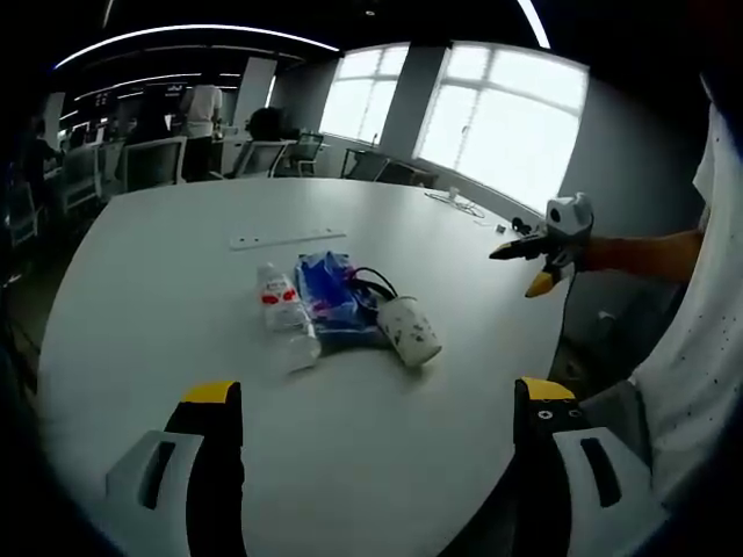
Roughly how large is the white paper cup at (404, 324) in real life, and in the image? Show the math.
Physical size ≈ 9.3 cm
Edge pixels: (391, 301), (425, 361)
Apparent size = √((425 − 391)² + (361 − 301)²) = 69 px
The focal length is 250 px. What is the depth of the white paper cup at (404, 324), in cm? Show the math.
Distance = focal length × physical size ÷ apparent size = 250 × 9.3 ÷ 69 = 33.7 cm
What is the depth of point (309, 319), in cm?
29.1
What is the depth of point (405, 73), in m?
2.484
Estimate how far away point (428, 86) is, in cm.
233.8
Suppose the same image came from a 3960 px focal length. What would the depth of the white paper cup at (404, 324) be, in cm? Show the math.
Distance = focal length × physical size ÷ apparent size = 3960 × 9.3 ÷ 69 = 533.7 cm
